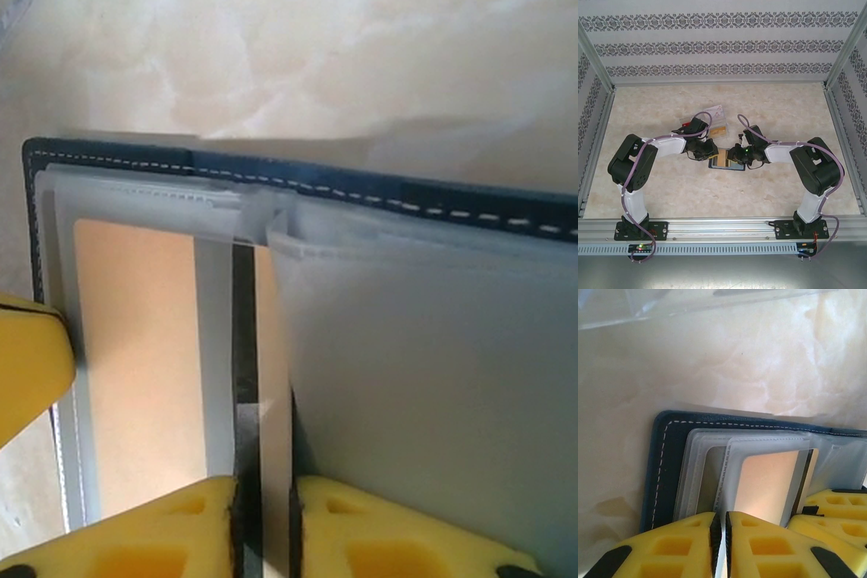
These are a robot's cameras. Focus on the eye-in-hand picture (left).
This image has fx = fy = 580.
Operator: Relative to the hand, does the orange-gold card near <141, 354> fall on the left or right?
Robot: left
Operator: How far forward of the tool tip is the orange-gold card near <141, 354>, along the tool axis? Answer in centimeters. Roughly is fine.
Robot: 3 cm
